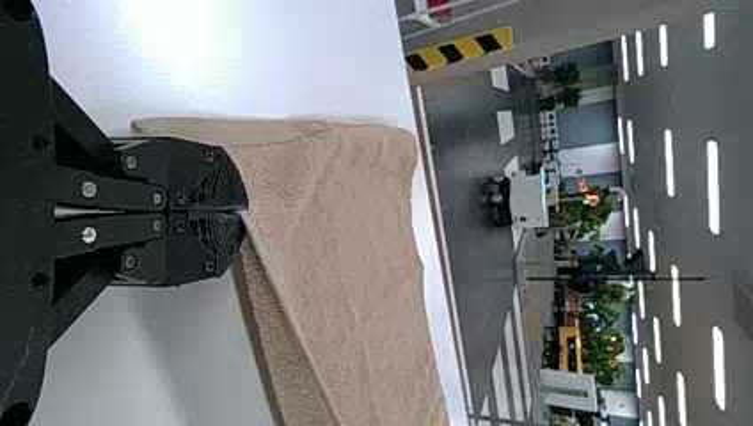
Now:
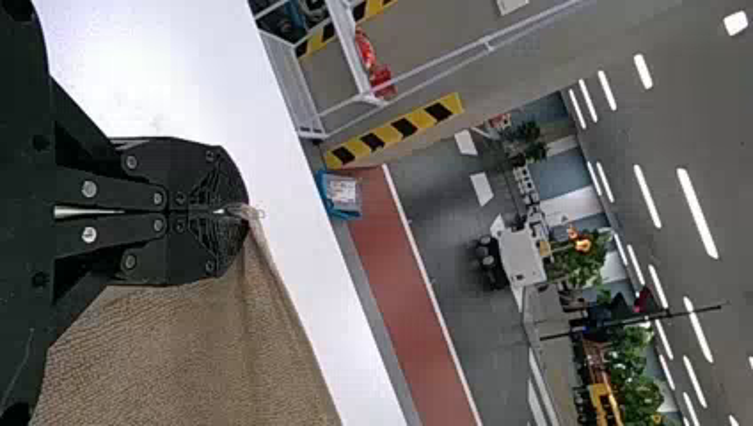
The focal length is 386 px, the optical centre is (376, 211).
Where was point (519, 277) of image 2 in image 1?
[522, 219]
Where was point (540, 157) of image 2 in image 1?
[571, 103]
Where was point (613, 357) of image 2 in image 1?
[589, 307]
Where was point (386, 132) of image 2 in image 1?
[431, 55]
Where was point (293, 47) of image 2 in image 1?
out of view
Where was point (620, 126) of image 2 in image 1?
[664, 85]
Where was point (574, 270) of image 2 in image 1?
[575, 222]
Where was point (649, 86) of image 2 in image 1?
[710, 46]
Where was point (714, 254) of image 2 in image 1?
[716, 230]
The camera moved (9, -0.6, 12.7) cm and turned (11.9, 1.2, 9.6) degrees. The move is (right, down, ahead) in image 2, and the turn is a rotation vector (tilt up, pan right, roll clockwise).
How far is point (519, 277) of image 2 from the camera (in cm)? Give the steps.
Match in image 1: (522, 219)
Lens distortion: small
Corrected for the turn = (522, 219) rotated by (-11.9, -1.2, -9.6) degrees = (522, 275)
Shift in x = 522 - 519 = 3 px, too small to triangulate
Estimated depth: about 469.1 cm
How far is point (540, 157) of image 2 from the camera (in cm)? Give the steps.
Match in image 1: (571, 103)
Lens distortion: small
Corrected for the turn = (571, 103) rotated by (-11.9, -1.2, -9.6) degrees = (540, 158)
Shift in y = 158 - 157 = 1 px, too small to triangulate
Estimated depth: about 1349.5 cm
